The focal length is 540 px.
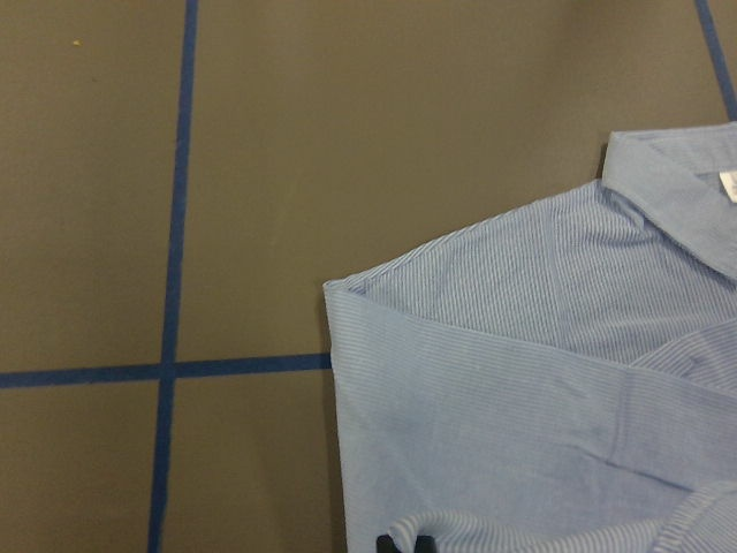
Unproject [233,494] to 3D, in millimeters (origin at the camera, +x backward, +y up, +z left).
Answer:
(-314, -126, 80)

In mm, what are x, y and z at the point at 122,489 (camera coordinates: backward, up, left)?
(-317, -124, 146)

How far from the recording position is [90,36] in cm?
41.5

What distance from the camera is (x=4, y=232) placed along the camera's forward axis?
0.368 m

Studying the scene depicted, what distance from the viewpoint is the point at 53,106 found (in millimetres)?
397

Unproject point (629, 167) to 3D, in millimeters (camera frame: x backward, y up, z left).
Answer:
(-364, 76, -177)

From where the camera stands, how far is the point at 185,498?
1.031 feet

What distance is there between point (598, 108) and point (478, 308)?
0.178m

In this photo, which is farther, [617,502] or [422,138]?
[422,138]

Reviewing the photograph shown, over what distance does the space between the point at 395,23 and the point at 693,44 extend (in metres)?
0.225

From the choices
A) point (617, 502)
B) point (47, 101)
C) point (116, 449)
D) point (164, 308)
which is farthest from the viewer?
point (47, 101)

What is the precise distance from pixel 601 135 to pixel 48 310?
1.298 ft

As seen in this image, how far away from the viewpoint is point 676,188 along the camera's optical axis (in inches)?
14.16

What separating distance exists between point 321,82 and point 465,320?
20.7 cm

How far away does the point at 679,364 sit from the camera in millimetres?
325

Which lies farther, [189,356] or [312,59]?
[312,59]

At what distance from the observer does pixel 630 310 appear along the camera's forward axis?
0.335 m

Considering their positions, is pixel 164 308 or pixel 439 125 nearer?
pixel 164 308

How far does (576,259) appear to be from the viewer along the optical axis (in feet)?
1.136

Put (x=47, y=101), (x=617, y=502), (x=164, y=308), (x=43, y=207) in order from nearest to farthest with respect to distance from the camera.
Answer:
(x=617, y=502), (x=164, y=308), (x=43, y=207), (x=47, y=101)

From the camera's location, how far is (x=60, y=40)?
41.4cm

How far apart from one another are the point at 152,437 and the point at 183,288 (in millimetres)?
95

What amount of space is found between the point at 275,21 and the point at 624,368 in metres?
0.352
